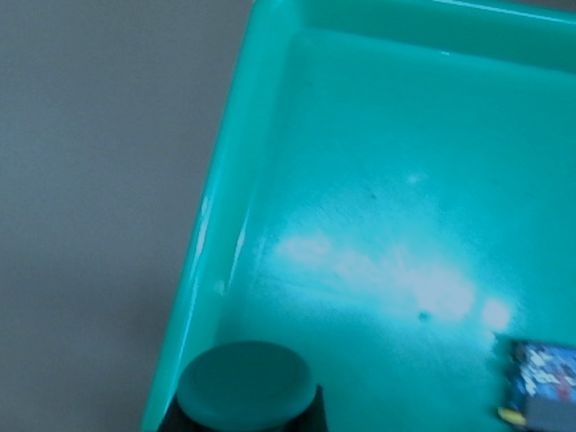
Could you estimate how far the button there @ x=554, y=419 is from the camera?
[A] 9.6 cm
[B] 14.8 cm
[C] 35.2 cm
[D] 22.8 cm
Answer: [D]
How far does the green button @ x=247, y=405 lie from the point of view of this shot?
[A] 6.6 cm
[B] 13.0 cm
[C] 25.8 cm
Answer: [B]
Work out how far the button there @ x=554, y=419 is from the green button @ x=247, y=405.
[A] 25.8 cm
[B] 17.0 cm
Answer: [B]
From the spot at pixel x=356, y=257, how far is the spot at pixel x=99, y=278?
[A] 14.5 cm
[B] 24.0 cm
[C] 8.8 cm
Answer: [A]
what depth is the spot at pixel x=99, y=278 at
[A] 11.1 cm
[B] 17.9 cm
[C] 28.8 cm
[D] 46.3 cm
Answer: [C]
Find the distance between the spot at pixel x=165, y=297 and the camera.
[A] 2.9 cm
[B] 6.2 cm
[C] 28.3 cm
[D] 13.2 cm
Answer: [C]
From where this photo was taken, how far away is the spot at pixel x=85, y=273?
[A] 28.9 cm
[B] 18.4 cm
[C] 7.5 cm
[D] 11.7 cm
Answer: [A]
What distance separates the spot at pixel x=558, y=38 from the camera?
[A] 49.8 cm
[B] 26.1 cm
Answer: [B]
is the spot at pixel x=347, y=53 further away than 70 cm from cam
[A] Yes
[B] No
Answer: [B]
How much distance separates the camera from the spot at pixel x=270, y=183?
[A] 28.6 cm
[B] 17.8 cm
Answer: [A]
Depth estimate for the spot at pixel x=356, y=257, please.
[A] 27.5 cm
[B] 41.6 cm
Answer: [A]
